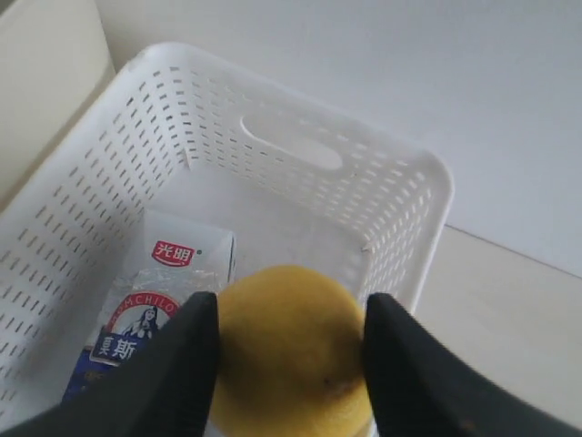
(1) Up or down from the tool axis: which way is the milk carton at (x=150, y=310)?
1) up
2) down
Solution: 2
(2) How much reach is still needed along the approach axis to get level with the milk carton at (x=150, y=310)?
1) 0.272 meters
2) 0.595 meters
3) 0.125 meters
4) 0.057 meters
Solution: 4
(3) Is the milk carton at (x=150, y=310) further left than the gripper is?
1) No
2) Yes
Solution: 2
